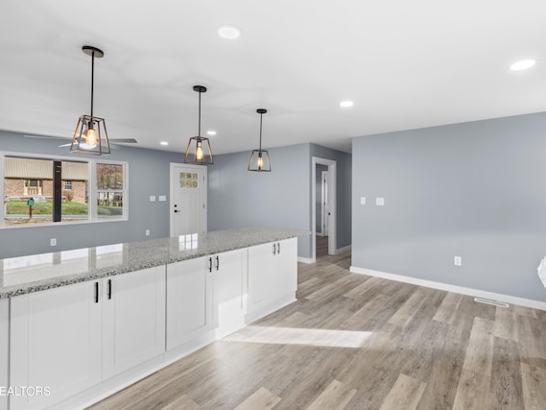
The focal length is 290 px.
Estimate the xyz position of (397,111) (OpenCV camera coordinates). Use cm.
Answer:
(151, -113, 355)

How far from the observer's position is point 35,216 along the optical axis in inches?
207

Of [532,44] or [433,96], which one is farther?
[433,96]

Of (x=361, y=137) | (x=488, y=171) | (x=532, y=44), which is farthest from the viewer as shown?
(x=361, y=137)

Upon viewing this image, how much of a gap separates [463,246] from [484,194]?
0.74 m

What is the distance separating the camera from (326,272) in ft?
16.7

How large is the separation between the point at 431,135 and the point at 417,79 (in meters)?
1.99

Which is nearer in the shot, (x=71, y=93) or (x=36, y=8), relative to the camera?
(x=36, y=8)

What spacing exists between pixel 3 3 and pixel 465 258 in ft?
16.8

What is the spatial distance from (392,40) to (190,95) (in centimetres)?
201

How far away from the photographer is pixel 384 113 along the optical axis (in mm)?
3641

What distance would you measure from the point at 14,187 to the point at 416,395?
643 centimetres

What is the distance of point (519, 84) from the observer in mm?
2707

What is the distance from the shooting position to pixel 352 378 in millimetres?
2191

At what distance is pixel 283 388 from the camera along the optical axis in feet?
6.79

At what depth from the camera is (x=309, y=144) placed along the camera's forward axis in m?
5.64

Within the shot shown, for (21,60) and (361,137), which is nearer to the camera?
(21,60)

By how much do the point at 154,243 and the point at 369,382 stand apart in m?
2.13

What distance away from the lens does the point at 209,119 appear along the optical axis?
13.2 ft

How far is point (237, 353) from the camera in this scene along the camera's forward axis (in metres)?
2.50

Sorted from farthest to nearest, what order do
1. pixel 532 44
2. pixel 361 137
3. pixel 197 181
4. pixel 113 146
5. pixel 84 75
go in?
pixel 197 181 > pixel 113 146 > pixel 361 137 > pixel 84 75 > pixel 532 44

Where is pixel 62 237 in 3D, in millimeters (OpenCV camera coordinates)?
(-3985, 618, 5490)

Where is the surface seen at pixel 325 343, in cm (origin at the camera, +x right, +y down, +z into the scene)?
(49, 128, 270)
